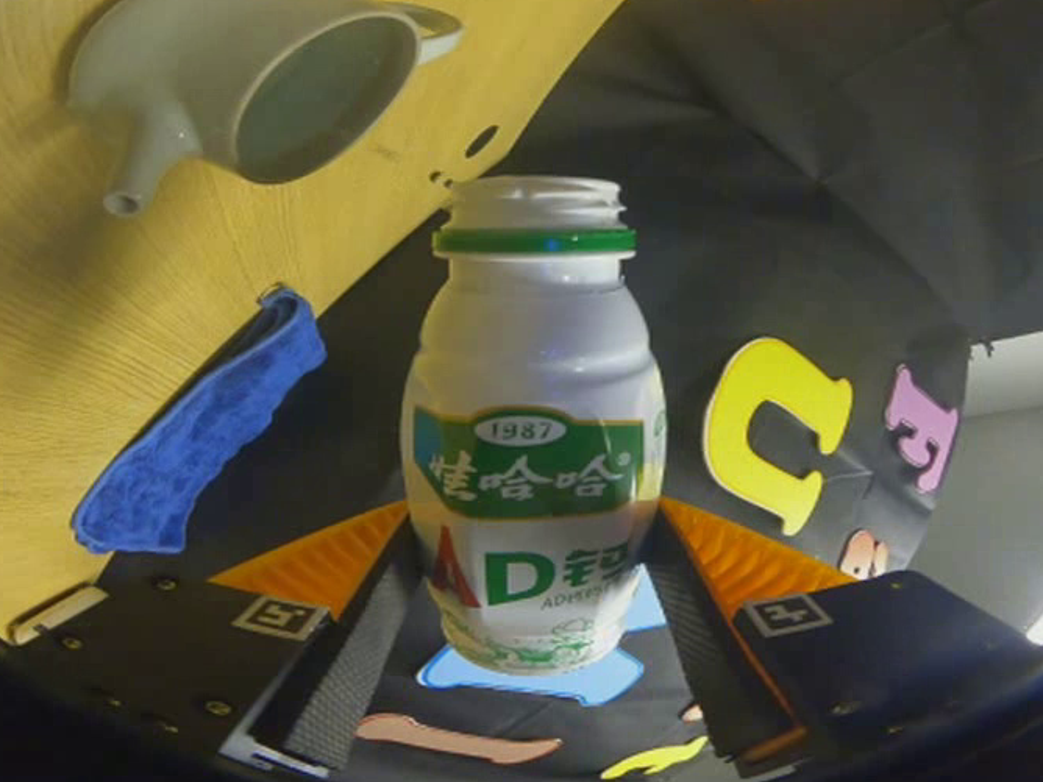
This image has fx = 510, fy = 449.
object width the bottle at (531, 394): 5.6 centimeters
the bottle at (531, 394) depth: 9.5 centimeters
